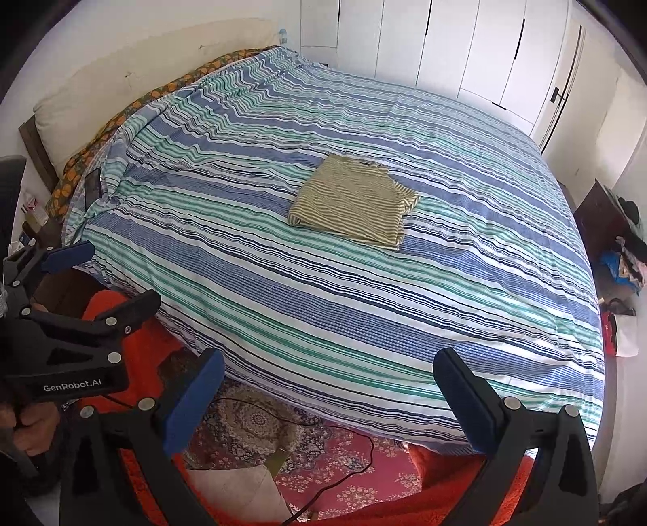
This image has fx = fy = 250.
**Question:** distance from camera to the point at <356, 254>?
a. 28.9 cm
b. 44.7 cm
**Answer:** b.

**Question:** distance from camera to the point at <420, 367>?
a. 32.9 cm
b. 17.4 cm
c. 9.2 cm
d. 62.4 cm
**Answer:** a.

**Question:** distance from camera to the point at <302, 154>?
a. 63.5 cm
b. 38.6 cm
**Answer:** a.

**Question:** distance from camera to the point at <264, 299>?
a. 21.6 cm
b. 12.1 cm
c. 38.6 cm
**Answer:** c.

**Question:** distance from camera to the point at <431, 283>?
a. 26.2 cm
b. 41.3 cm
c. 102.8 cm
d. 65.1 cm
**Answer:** b.

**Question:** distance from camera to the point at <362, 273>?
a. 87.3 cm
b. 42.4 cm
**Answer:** b.

